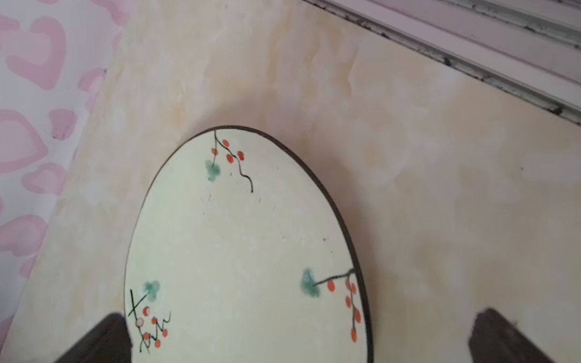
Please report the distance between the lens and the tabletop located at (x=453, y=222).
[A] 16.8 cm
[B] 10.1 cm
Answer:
[A] 16.8 cm
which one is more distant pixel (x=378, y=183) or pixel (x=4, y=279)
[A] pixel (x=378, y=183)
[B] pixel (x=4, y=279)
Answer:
[B] pixel (x=4, y=279)
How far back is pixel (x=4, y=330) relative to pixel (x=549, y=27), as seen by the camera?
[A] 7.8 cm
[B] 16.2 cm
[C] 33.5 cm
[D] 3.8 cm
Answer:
[C] 33.5 cm
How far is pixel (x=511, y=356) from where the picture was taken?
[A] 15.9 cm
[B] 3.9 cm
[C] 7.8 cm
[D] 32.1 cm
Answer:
[C] 7.8 cm
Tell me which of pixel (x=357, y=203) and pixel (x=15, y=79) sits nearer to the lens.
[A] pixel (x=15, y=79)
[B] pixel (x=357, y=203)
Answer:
[B] pixel (x=357, y=203)
